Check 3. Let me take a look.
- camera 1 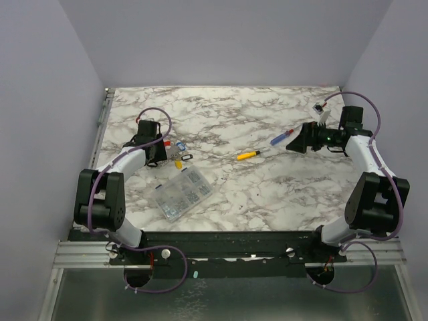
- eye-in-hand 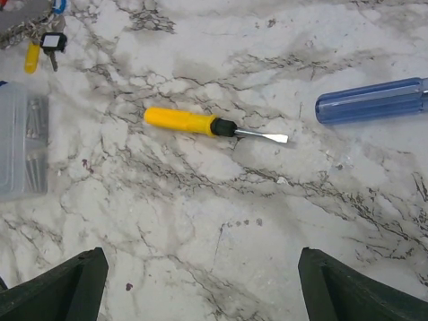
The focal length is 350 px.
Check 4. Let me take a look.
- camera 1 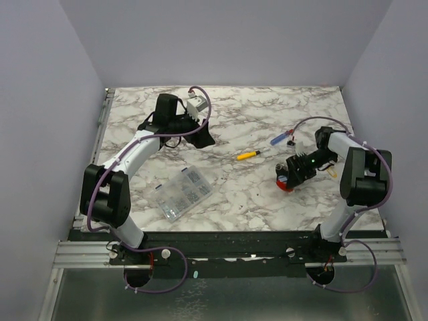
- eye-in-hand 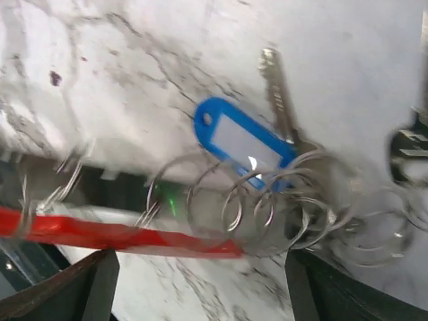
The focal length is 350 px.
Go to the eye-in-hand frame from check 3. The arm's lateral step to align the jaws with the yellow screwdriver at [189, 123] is 0.015 metres to the left.
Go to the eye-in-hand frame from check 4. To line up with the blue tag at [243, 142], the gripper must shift right.
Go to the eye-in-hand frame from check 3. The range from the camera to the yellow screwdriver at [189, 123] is 0.309 metres.
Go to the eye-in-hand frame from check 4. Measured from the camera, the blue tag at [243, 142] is 0.140 metres away.
